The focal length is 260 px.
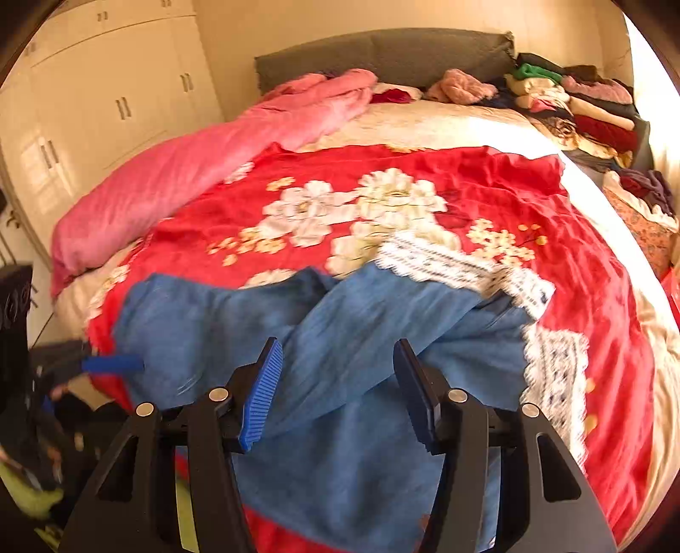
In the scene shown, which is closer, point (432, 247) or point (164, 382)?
point (164, 382)

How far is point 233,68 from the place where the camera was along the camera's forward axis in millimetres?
1877

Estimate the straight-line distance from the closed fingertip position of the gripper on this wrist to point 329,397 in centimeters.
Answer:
6.7

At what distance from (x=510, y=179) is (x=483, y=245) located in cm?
20.7

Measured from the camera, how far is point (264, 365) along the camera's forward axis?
0.10 metres

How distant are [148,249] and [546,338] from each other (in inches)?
25.83

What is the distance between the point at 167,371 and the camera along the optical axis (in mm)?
214

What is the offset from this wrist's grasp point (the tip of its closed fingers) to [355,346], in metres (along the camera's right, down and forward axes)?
(0.013, 0.014, 0.064)

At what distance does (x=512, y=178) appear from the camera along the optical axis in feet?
1.21

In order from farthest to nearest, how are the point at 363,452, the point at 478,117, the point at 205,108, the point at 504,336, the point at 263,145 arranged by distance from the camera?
the point at 205,108, the point at 478,117, the point at 263,145, the point at 504,336, the point at 363,452

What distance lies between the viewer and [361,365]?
182 mm

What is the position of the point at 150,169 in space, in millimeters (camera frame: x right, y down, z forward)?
(-478, -283, 497)

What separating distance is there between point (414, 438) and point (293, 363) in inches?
4.21

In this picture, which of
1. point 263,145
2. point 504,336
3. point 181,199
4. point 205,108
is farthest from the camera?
point 205,108

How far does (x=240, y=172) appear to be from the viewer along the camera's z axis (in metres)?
0.63

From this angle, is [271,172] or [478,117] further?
[478,117]

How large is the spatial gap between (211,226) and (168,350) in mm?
265

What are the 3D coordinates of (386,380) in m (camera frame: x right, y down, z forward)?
(0.037, 0.077, 0.187)

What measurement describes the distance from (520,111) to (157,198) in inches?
72.05

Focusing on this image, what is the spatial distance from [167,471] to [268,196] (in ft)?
1.46

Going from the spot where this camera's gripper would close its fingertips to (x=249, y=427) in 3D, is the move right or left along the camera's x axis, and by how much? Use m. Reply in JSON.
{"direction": "left", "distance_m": 0.028}

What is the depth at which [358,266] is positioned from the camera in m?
0.29

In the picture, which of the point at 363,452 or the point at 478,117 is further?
the point at 478,117

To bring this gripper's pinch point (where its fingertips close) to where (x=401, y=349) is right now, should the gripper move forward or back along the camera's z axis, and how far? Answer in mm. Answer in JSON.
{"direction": "back", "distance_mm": 24}

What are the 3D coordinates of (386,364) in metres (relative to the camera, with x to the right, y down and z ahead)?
(0.036, 0.062, 0.180)

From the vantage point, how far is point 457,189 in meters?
0.38

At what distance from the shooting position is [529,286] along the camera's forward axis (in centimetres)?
19.4
